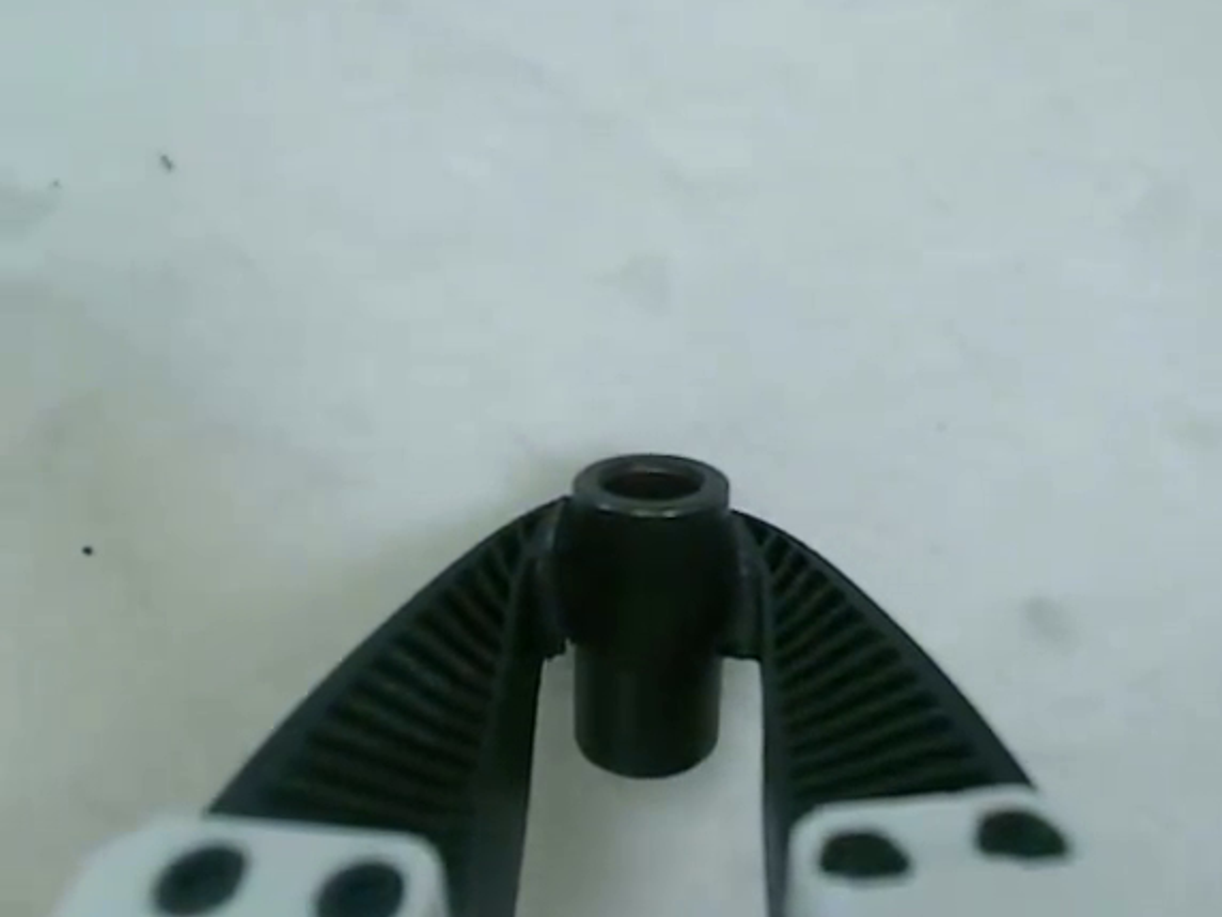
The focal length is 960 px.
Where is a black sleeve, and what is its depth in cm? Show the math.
Pixel: (644, 657)
Endpoints: (643, 456), (643, 776)
Span in the image = 776 − 456 = 320 px
Real span ≈ 4.1 cm
Depth = focal length × real span / span in the image = 960 × 4.1 / 320 = 12.3 cm
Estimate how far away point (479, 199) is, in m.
0.133
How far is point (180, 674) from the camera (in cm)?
14.0
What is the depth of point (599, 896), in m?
0.145
